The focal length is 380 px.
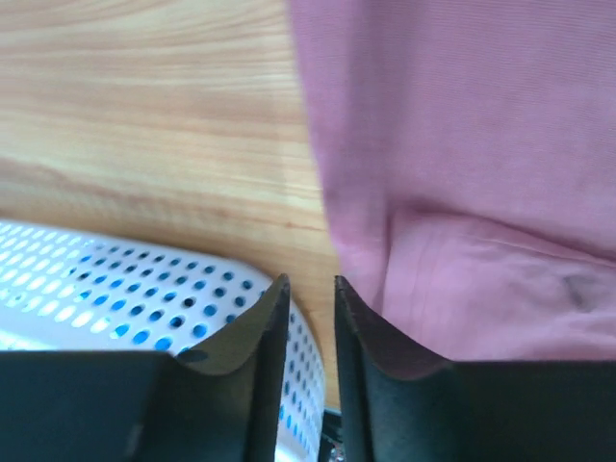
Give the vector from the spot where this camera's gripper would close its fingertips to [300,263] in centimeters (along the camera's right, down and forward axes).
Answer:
(-0.6, -0.4, 5.7)

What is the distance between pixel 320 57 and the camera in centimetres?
12.0

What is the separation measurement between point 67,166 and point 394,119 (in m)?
0.185

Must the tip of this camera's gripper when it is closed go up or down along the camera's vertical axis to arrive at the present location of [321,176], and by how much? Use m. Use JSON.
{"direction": "up", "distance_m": 0.044}

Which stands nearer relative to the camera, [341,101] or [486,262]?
[341,101]

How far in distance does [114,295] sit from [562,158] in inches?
7.97

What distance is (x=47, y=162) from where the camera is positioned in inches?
8.40

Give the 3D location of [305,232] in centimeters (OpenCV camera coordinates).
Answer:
(-0.4, -0.1, 18.5)

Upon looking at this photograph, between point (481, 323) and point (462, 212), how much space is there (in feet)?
0.252

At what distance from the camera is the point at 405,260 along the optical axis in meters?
0.177

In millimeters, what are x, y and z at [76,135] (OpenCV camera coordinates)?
(-120, -50, 188)

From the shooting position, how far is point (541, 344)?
18.4cm

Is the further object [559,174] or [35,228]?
[35,228]

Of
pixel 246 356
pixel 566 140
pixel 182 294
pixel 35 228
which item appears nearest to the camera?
pixel 246 356

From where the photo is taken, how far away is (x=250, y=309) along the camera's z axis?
10.6 centimetres

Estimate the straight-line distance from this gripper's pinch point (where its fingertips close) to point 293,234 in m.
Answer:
0.046

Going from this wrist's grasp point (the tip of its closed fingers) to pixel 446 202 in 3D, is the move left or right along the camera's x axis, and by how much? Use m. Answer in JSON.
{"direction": "right", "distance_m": 0.052}

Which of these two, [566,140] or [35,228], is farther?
[35,228]

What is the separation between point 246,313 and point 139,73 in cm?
11.0

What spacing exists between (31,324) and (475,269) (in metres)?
0.207

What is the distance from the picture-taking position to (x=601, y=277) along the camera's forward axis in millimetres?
147

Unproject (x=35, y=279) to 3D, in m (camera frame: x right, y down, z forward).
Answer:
(-0.155, 0.025, 0.205)

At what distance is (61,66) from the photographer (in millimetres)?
158

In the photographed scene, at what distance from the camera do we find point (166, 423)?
36 millimetres

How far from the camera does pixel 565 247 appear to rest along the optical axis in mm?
143

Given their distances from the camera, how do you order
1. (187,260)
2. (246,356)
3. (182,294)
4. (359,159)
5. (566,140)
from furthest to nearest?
(187,260) > (182,294) > (359,159) > (566,140) > (246,356)

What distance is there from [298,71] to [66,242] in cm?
19.4
